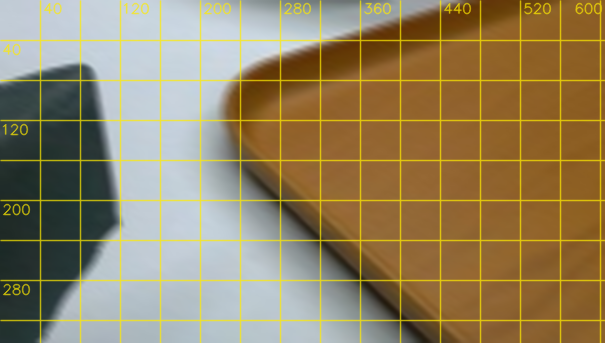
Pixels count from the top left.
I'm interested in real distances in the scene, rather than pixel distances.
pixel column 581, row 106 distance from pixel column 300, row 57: 4.1 inches
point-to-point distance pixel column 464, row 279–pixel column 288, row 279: 1.7 inches
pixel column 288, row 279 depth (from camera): 6.6 inches
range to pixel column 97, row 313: 6.2 inches
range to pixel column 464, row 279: 6.6 inches
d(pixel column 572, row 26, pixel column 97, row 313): 9.2 inches
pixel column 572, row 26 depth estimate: 11.3 inches
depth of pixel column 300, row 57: 8.9 inches
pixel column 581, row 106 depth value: 9.2 inches
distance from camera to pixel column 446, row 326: 5.6 inches
